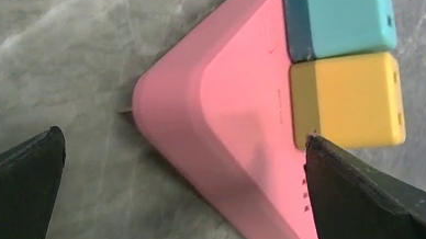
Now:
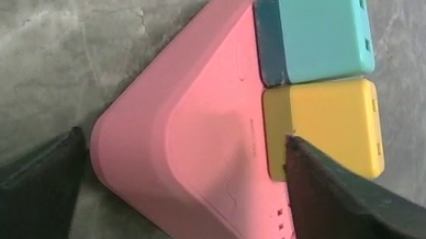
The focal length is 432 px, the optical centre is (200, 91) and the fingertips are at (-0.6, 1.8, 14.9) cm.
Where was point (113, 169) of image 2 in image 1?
[153, 125]
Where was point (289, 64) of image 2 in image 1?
[315, 39]
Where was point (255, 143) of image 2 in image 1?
[282, 111]
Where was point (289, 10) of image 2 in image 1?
out of view
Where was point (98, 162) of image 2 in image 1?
[138, 117]
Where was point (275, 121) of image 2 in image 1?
[301, 93]
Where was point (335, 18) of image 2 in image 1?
out of view
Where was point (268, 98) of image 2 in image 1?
[295, 72]
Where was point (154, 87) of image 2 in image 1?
[190, 52]
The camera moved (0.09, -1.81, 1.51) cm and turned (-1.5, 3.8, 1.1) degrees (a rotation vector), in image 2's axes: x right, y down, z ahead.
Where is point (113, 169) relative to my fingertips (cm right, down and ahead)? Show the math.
Same point in image 1: (153, 125)
Lens distortion: small
Without the rotation = (153, 125) rotated by (1.5, -3.8, -1.1) degrees = (124, 115)
Disparity in y = 115 - 169 = -54 px
Pixels from centre = 115 - 91 = 24 px
Depth = (focal length × move down - pixels from centre × move ahead) / disparity = (432 × (-1.81) - 24 × 1.51) / (-54) = (-781.92 - 36.24) / (-54) = -818.16 / (-54) = 15.2 cm
Right of the camera = (x - centre x) × depth / focal length = (113 - 200) × 15.2 / 432 = -3.1 cm
Down from the camera = (y - centre y) × depth / focal length = (169 - 91) × 15.2 / 432 = 2.7 cm
Offset = (right, down, depth) - fingertips = (-3.1, 2.7, 15.2) - (-0.6, 1.8, 14.9) = (-2.5, 0.9, 0.3) cm
Between the fingers? maybe
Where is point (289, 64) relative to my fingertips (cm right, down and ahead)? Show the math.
Same point in image 1: (315, 39)
Lens distortion: small
Without the rotation = (315, 39) rotated by (1.5, -3.8, -1.1) degrees = (284, 26)
Disparity in y = 26 - 64 = -38 px
Pixels from centre = 26 - 91 = -65 px
Depth = (focal length × move down - pixels from centre × move ahead) / disparity = (432 × (-1.81) - (-65) × 1.51) / (-38) = (-781.92 - (-98.15)) / (-38) = -683.77 / (-38) = 18.0 cm
Right of the camera = (x - centre x) × depth / focal length = (289 - 200) × 18.0 / 432 = 3.7 cm
Down from the camera = (y - centre y) × depth / focal length = (64 - 91) × 18.0 / 432 = -1.1 cm
Offset = (right, down, depth) - fingertips = (3.7, -1.1, 18.0) - (-0.6, 1.8, 14.9) = (4.3, -2.9, 3.1) cm
Between the fingers? no
